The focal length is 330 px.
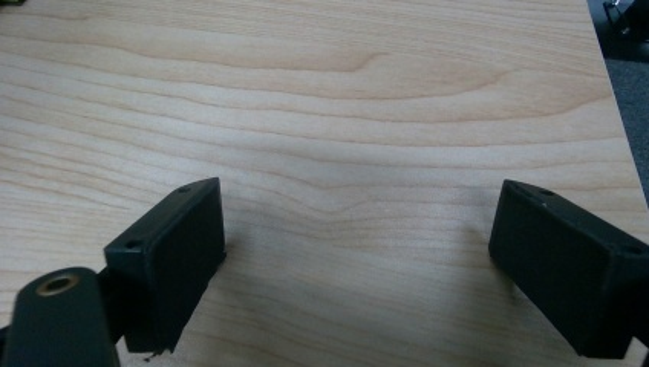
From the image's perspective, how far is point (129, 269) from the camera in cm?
5.8

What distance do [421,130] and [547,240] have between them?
0.199 feet

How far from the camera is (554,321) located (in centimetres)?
7.0

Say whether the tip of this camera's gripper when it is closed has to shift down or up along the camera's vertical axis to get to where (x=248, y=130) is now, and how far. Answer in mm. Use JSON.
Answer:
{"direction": "up", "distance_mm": 26}

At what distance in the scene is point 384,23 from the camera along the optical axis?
148 mm

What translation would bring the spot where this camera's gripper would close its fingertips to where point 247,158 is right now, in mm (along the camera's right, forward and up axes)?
(-36, 4, 15)

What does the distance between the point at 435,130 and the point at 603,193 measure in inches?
2.26

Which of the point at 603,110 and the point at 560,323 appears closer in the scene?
the point at 560,323

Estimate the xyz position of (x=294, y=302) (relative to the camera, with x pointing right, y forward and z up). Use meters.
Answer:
(-0.008, 0.094, -0.034)

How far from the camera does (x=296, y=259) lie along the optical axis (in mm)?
99

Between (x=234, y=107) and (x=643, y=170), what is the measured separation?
1005mm

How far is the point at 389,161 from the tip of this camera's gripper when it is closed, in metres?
0.02

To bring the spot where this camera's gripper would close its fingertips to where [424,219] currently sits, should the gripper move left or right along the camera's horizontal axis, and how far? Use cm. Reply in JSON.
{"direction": "right", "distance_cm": 2.3}

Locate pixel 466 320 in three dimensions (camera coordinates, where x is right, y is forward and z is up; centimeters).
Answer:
(3.9, 9.1, -3.8)

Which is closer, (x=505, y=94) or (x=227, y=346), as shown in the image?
(x=227, y=346)

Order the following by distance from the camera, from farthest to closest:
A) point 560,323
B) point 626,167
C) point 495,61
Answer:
point 495,61 > point 626,167 > point 560,323

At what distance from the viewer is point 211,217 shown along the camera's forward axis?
0.263 feet

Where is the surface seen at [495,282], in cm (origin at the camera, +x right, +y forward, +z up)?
(4.9, 9.6, -2.9)

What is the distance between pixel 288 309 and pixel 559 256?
0.07 m

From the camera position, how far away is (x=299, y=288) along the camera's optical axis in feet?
0.31

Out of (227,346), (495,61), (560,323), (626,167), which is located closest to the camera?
(560,323)

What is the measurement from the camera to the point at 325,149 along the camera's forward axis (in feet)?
0.39

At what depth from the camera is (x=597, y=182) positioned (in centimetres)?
11.0

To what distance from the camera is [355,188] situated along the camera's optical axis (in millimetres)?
110

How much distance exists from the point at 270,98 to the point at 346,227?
0.195ft

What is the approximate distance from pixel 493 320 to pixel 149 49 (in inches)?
6.41

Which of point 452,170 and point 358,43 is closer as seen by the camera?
point 452,170
